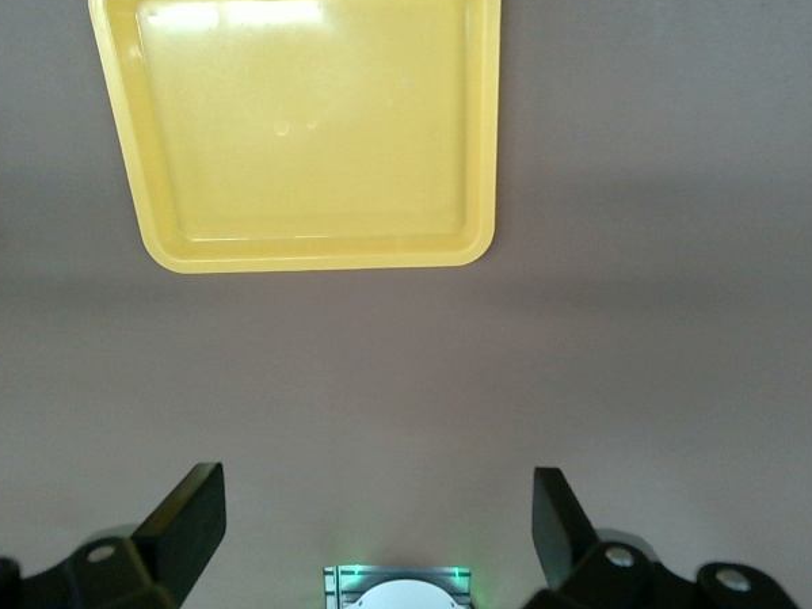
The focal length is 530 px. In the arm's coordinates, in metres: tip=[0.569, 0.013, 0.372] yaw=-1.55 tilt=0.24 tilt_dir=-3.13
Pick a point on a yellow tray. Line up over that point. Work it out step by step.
Yellow tray: at (122, 120)
Where the gripper would land: (403, 212)
Offset right in the picture ~ -0.243 m
Offset up in the picture ~ 0.093 m
Picture right, in the arm's axes = (cos(yaw), sin(yaw)) = (cos(-1.55), sin(-1.55)) = (0.021, -1.000)
Picture up, in the arm's axes = (-sin(yaw), cos(yaw)) = (1.000, 0.021)
Move = offset right * picture right + offset up * picture up = -0.243 * (0.021, -1.000) + 0.093 * (1.000, 0.021) = (0.088, 0.245) m
Target = tip + move = (0.569, 0.013) + (0.088, 0.245) = (0.657, 0.258) m
Distance to move = sqrt(0.088**2 + 0.245**2) = 0.260 m
Lined up already (within 0.02 m)? 0.260 >= 0.02, so no
